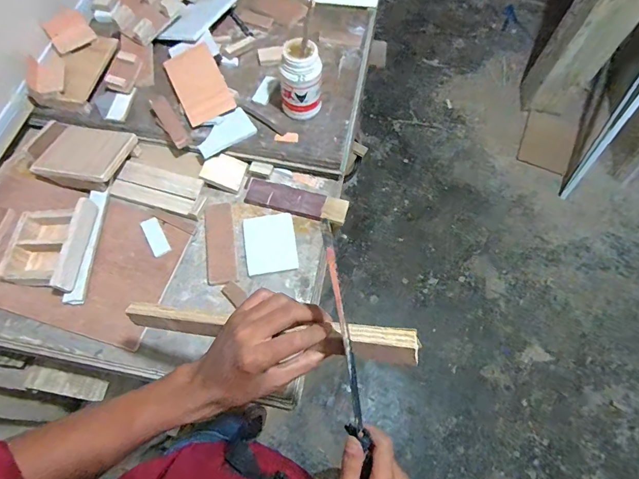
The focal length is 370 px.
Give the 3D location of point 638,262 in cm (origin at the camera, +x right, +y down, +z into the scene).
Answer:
(132.7, 10.0, 157.8)

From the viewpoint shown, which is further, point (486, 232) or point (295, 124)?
point (486, 232)

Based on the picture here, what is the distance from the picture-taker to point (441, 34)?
7.094ft

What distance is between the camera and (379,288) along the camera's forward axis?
1.520 metres

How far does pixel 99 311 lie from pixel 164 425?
16.23 inches

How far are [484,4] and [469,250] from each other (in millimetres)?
1582

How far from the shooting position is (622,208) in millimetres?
1692

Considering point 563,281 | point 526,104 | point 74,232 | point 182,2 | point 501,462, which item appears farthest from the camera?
point 526,104

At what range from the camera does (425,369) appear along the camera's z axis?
1.363m

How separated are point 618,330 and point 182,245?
5.390ft

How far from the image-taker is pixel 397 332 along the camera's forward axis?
1.020ft

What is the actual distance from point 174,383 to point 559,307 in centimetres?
159.8

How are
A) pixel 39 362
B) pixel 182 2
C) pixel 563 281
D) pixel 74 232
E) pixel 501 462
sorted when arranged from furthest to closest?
1. pixel 563 281
2. pixel 501 462
3. pixel 182 2
4. pixel 39 362
5. pixel 74 232

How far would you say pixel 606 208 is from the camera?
5.429ft

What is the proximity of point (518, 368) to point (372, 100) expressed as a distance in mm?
1367

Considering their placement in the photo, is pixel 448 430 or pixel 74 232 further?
pixel 448 430

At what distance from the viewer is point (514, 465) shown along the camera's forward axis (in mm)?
1259

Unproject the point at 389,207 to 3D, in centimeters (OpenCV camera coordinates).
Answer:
(30.7, -13.7, 165.5)

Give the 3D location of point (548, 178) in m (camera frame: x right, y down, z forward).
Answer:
(1.030, -0.270, 1.715)

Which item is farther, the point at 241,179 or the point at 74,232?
the point at 241,179

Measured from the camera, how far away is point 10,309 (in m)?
0.630

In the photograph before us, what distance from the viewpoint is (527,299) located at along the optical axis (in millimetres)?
1504

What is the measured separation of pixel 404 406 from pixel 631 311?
99.8 cm
